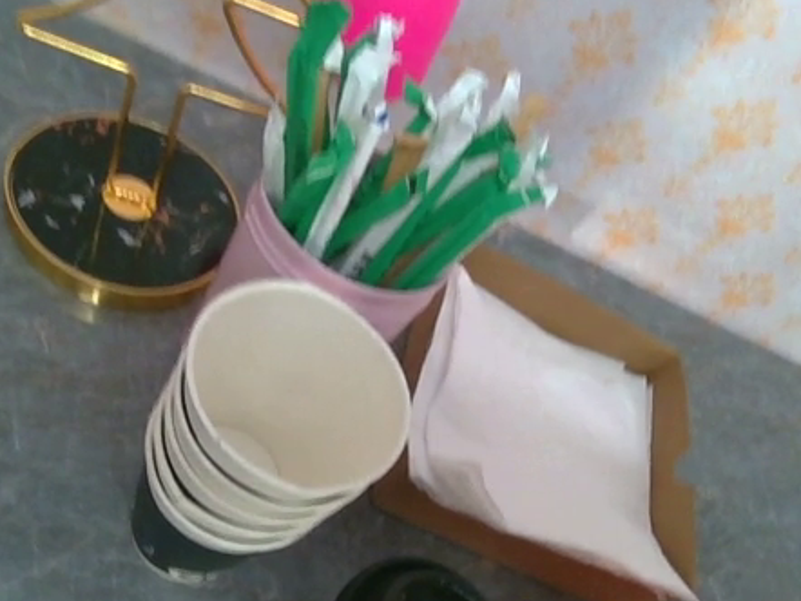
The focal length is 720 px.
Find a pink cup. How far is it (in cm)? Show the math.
Location: (261, 250)
Endpoints: (230, 241), (403, 330)
Size in the image = √((403 - 230)² + (330 - 241)²) = 195 px
Real size ≈ 9.8 cm
Depth = focal length · real size / size in the image = 720 · 9.8 / 195 = 36.2 cm
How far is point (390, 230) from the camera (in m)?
0.33
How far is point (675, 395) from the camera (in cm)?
55.5
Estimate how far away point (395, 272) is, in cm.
36.2
